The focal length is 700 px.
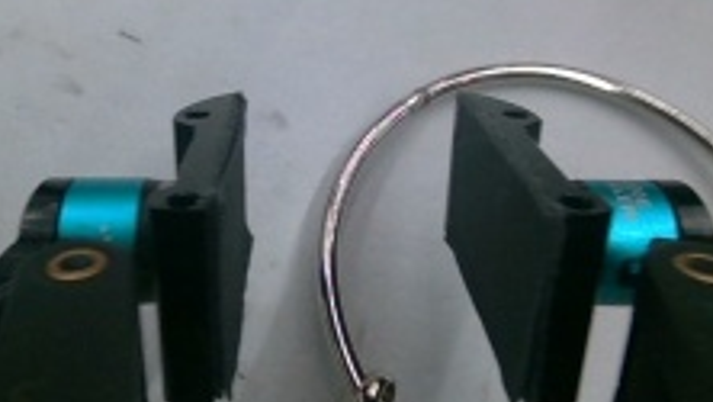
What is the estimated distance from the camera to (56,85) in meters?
0.123

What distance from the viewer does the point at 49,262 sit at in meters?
0.068

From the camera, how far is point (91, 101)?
124mm

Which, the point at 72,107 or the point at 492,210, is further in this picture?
the point at 72,107

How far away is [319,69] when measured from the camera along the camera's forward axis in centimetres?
13.5

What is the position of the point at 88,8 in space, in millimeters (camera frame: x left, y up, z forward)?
(52, 38, 129)

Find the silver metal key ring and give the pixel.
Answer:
(383, 127)

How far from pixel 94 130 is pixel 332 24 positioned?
51 mm

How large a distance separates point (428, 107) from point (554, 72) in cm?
2.8

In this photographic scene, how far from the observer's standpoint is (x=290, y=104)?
132 millimetres

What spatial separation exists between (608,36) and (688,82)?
1.9 cm

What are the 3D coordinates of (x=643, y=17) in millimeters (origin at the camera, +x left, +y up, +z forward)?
(-62, 40, 156)

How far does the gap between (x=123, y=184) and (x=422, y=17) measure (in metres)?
0.084

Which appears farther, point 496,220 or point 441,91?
point 441,91

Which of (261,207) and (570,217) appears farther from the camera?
(261,207)

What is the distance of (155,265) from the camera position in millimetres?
74

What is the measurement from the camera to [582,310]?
3.05 inches

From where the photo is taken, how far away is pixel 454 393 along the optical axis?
0.121 m
